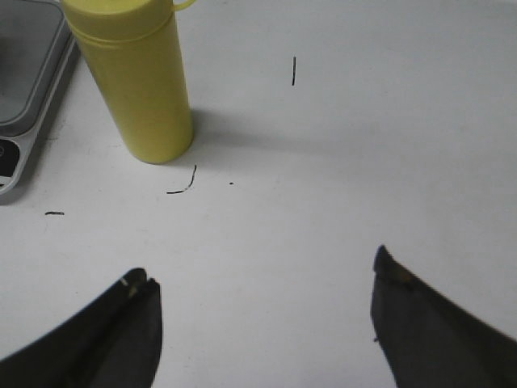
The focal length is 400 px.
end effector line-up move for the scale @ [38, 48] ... 200 mm to the left / 59 mm up.
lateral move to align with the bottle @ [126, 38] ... 78 mm to the left.
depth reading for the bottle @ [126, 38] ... 228 mm.
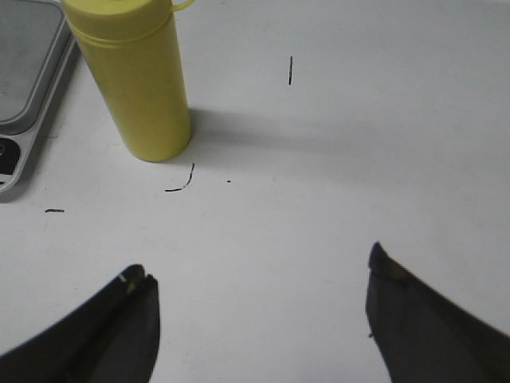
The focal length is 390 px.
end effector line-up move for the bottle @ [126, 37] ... 77 mm to the left / 69 mm up.
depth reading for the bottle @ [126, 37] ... 229 mm.
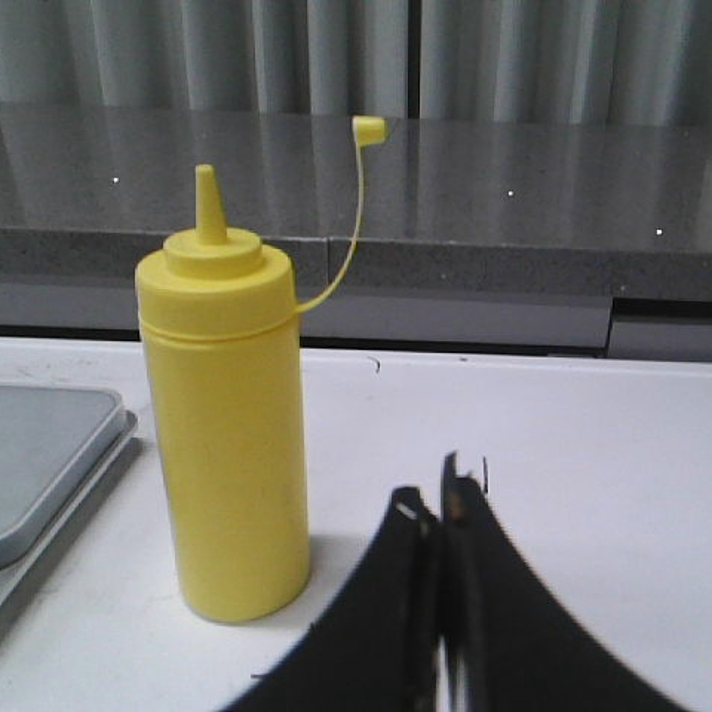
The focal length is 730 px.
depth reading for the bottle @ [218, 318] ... 278 mm.
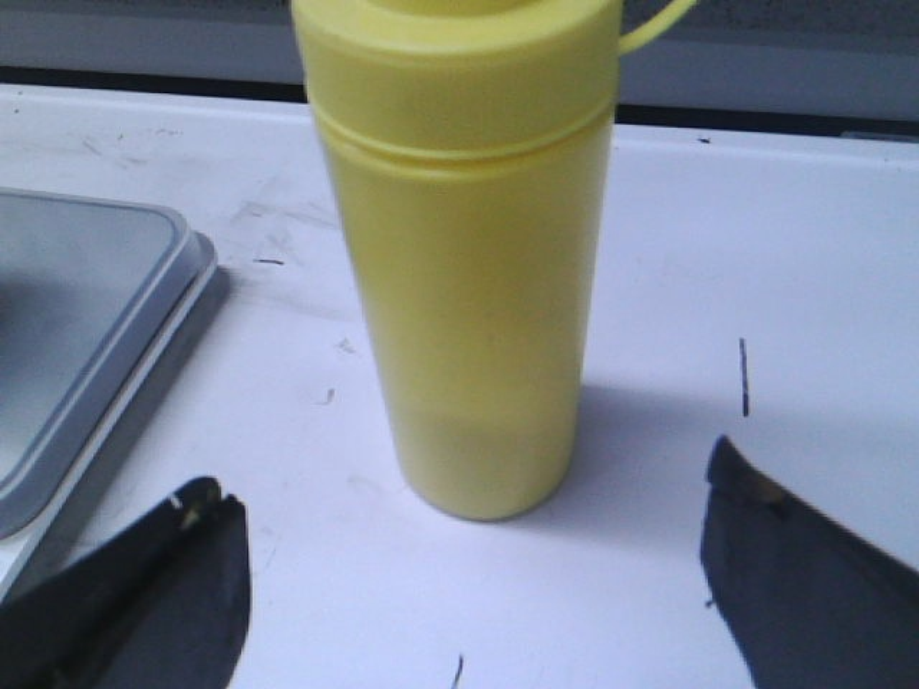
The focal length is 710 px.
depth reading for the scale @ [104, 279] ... 272 mm.
